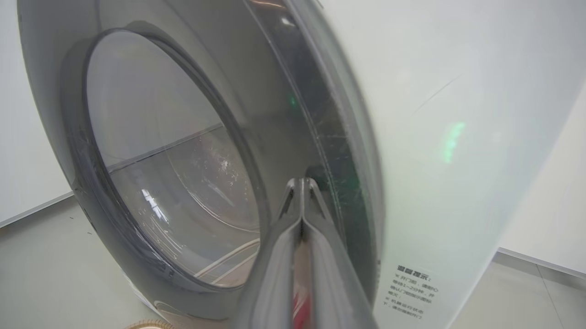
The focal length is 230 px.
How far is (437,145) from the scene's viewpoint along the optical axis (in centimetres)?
9.5

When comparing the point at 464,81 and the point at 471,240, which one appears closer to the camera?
the point at 464,81

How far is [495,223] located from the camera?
0.10m

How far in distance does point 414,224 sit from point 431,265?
0.090 feet

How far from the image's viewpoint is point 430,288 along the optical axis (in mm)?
126

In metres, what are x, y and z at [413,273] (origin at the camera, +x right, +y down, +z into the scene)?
(0.070, 0.062, 0.127)

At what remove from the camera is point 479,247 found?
0.10 m

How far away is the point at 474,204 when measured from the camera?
0.321ft

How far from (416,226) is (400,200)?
1.8 centimetres

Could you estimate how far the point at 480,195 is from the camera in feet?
0.31

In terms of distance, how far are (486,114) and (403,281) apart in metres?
0.10

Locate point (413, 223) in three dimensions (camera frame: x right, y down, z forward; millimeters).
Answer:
(63, 31, 116)

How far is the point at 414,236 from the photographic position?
0.12 m

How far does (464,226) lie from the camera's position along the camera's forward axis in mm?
105

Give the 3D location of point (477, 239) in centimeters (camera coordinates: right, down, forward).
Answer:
(8.8, 3.5, 10.4)

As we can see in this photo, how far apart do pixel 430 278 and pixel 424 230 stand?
33mm

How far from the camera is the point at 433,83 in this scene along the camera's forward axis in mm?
88

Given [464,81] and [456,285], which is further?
[456,285]
